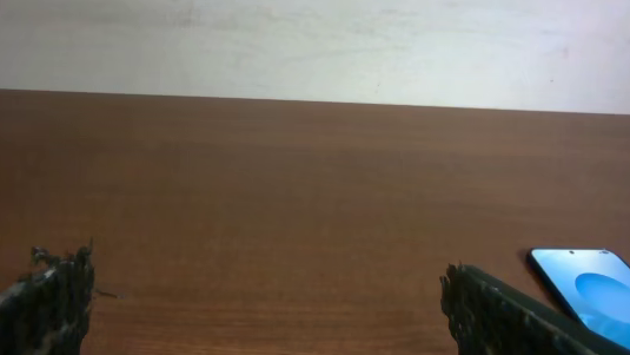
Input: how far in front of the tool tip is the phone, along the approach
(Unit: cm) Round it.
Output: 15
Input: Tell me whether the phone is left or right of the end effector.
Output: right
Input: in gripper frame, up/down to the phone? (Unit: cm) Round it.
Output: down by 16
